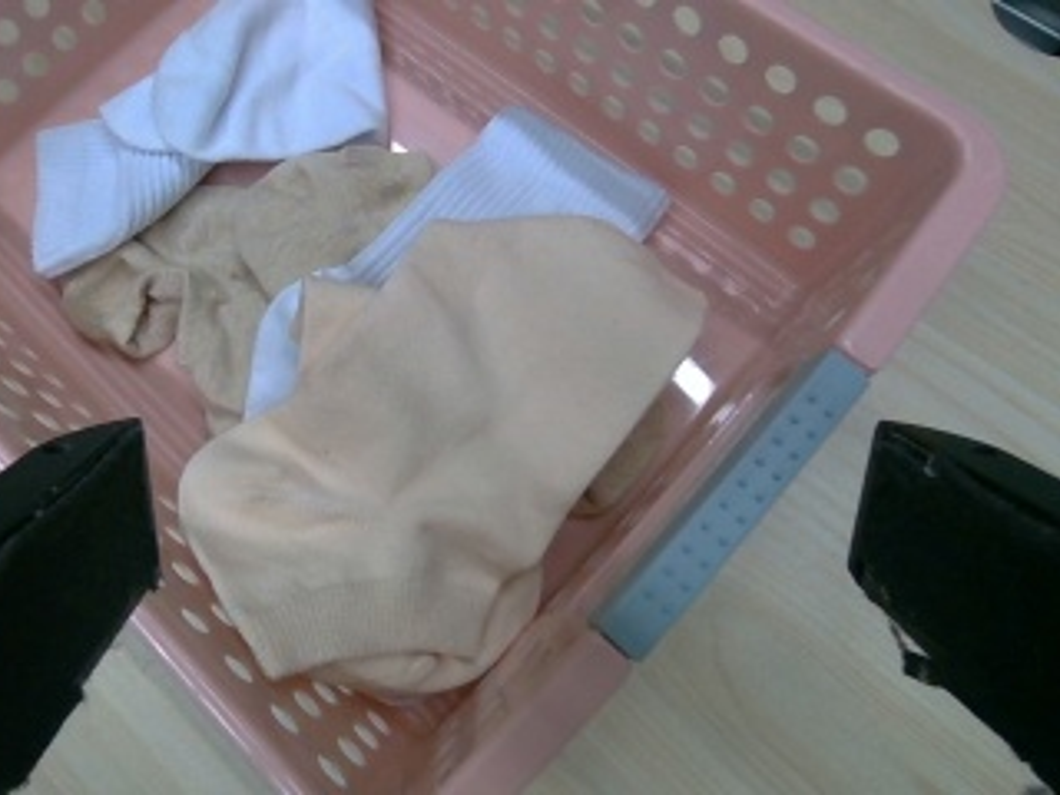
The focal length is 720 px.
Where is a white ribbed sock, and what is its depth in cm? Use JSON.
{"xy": [518, 183], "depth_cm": 24.9}
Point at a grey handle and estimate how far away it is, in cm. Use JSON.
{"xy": [737, 498], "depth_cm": 14.6}
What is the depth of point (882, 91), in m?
0.170
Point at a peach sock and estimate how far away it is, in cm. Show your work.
Pixel: (452, 412)
Opposite edges: (282, 673), (551, 217)
Size in pixels = √((551 − 282)² + (673 − 217)²) = 529 px
Real size ≈ 14.6 cm
Depth = focal length × real size ÷ size in pixels = 720 × 14.6 ÷ 529 = 19.9 cm
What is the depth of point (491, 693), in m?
0.181
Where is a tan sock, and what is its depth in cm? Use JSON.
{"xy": [220, 250], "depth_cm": 25.6}
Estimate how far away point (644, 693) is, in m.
0.216
